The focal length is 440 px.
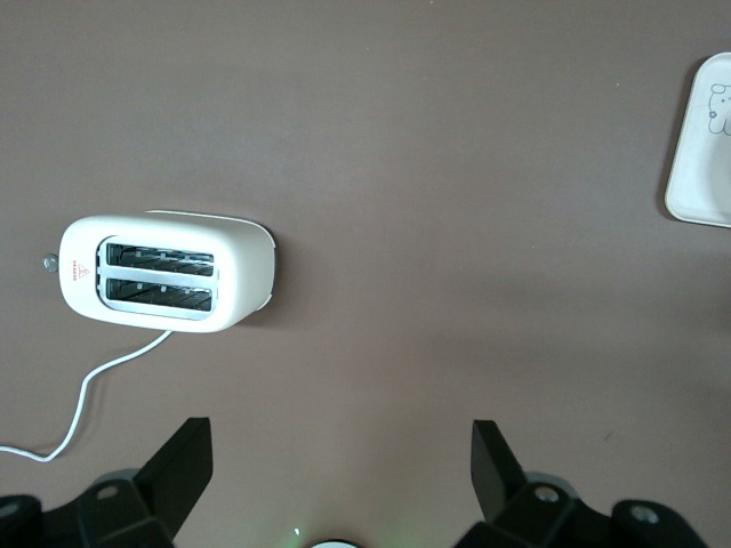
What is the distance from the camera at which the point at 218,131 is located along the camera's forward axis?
2.110ft

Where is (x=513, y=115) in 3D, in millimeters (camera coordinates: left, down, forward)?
(-202, -228, 616)

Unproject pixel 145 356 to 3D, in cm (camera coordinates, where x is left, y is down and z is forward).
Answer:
(35.7, 12.5, 70.4)

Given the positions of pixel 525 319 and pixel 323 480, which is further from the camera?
pixel 323 480

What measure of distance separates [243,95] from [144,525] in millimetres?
642

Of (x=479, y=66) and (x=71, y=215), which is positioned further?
(x=71, y=215)

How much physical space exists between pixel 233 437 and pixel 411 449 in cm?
28.8

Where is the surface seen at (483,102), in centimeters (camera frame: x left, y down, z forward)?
(-16.0, -24.7, 61.6)

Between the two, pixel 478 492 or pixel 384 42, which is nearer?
pixel 478 492

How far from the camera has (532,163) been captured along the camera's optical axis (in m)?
0.624

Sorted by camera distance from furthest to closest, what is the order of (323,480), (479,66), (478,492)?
(323,480) > (479,66) > (478,492)

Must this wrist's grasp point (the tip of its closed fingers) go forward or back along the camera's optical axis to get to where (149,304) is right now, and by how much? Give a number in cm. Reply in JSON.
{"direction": "forward", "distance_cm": 36.7}

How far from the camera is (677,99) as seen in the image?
60.0 centimetres

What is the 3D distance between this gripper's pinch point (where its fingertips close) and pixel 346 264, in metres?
0.505

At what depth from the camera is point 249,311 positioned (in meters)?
0.593

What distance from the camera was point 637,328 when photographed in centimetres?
65.0

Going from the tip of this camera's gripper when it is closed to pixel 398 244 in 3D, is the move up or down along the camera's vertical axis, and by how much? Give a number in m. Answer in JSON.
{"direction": "up", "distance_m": 0.112}

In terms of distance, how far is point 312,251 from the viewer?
2.171 ft

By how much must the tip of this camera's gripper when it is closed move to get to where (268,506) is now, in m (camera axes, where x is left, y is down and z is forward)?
(0.156, 0.315, 0.566)

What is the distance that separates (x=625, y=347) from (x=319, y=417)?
47.8cm

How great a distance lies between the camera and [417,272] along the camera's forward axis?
0.657 meters

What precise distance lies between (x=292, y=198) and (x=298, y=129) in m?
0.098

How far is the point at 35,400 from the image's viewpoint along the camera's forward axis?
2.382 ft

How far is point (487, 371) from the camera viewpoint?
67.3cm

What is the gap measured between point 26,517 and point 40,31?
2.578 ft

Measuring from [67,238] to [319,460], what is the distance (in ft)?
1.573

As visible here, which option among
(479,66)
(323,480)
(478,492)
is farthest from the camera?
(323,480)
